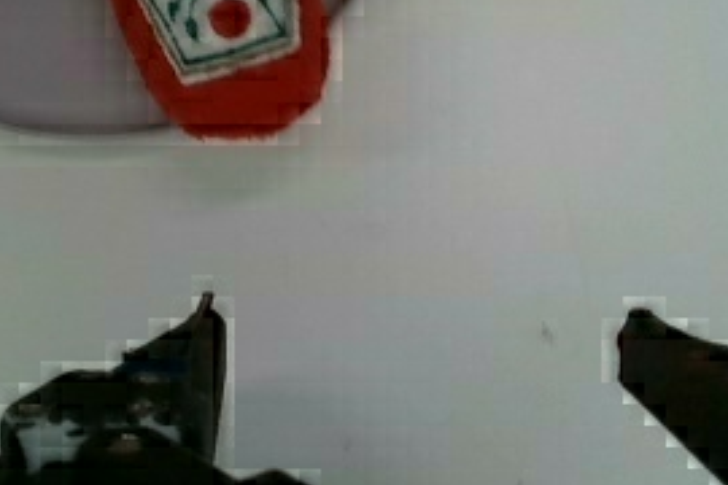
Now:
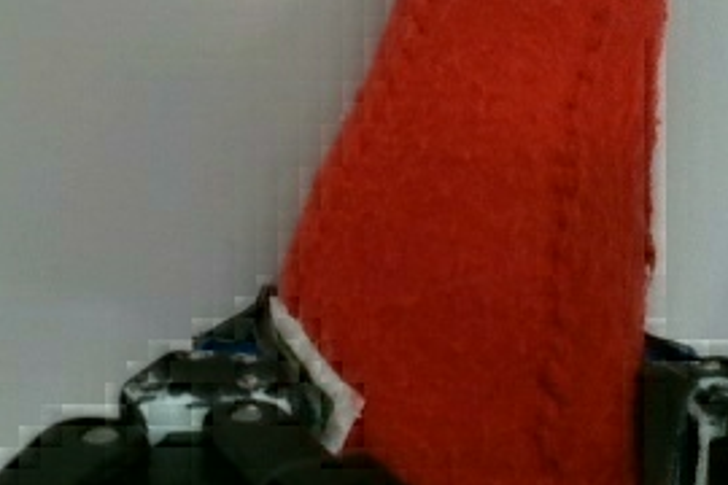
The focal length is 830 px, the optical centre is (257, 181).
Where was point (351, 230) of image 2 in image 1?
out of view
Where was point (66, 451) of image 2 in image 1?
on the gripper
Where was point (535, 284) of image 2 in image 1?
out of view
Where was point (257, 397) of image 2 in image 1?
on the gripper
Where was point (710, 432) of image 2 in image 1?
on the gripper
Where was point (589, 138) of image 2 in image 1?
out of view
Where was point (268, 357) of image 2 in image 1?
on the gripper
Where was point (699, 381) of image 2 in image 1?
on the gripper
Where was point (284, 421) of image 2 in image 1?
on the gripper
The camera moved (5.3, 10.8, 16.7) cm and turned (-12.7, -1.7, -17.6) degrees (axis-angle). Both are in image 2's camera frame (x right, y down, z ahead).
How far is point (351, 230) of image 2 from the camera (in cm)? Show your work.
In image 1: out of view, so can't triangulate
Estimated depth ~ 14.4 cm
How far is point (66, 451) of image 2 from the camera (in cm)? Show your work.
In image 1: it moves with the camera, so can't triangulate
Estimated depth ~ 10.0 cm
